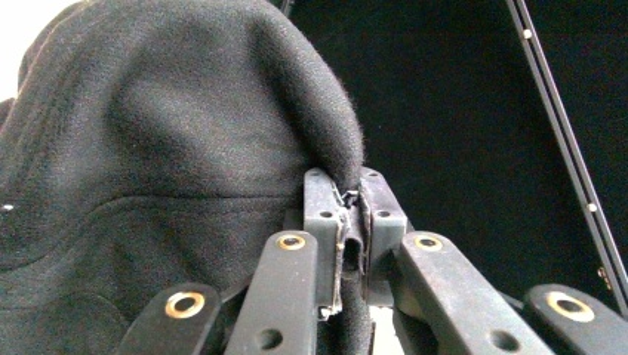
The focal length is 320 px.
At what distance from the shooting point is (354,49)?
143.3 centimetres

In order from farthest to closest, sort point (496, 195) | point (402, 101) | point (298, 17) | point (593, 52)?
1. point (298, 17)
2. point (402, 101)
3. point (496, 195)
4. point (593, 52)

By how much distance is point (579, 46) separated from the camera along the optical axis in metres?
0.948

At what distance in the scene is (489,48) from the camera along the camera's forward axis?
1.107m

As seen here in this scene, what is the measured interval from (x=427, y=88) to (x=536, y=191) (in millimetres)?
533

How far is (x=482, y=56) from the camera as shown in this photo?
1.125 meters

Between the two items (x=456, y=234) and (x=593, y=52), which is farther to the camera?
(x=456, y=234)

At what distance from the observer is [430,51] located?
1.237 metres

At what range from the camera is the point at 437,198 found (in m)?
1.257

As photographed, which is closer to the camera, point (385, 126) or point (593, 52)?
point (593, 52)

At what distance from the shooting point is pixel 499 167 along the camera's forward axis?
3.655ft

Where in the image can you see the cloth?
(169, 148)

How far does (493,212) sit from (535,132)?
11.76 inches

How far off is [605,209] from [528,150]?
0.864 ft

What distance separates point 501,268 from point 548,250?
0.162 metres

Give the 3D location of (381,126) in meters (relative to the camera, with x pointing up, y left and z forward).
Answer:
(0.221, -0.289, 1.385)

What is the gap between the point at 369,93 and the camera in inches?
55.42

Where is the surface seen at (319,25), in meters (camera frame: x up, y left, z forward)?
(0.730, -0.024, 1.537)
